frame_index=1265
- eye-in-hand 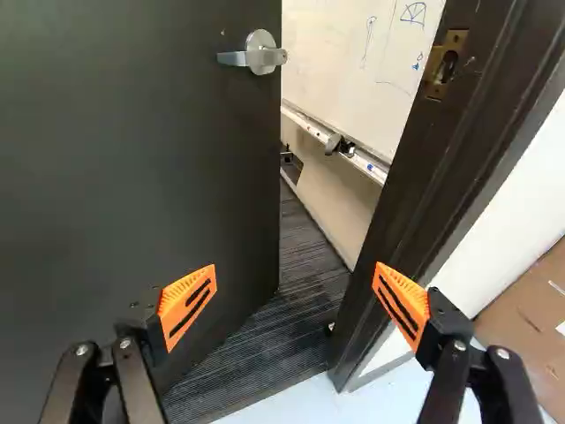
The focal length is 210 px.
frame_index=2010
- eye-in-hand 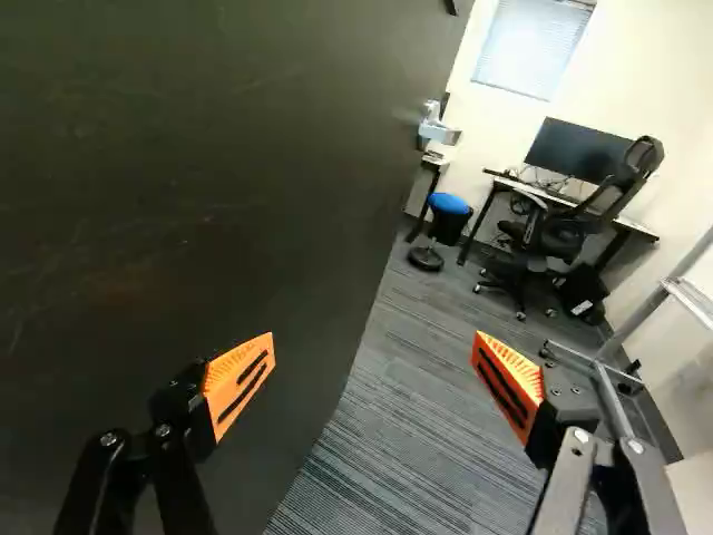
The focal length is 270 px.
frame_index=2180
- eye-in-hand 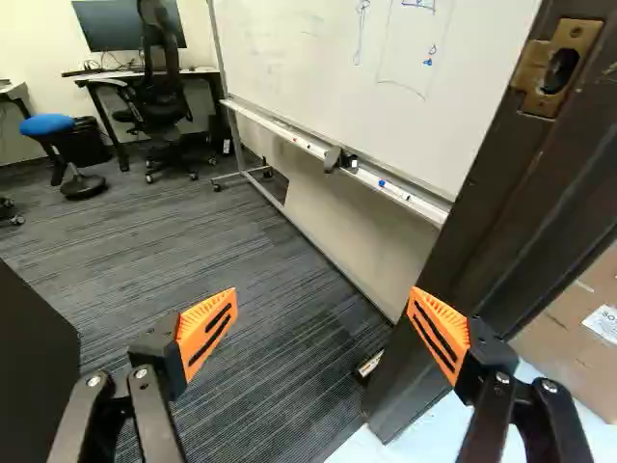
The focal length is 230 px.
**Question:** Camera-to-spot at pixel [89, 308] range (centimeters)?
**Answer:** ~110 cm

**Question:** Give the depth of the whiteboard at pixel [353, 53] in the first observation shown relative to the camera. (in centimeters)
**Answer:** ~78 cm

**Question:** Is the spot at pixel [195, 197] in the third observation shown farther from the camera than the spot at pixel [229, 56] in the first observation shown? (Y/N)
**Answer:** Y

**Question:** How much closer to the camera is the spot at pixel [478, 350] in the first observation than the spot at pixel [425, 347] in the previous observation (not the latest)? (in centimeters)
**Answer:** 135 cm

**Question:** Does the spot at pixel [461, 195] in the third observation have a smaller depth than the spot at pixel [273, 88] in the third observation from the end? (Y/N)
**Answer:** Y

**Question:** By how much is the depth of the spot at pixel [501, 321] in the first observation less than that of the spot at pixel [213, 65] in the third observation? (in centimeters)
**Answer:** 171 cm

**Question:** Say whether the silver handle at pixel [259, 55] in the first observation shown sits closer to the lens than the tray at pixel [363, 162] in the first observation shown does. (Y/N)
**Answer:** Y

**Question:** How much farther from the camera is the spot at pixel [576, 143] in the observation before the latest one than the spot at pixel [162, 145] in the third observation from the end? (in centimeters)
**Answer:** 159 cm

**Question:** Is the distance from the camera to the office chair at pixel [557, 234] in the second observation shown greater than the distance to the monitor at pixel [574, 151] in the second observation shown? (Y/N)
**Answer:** N

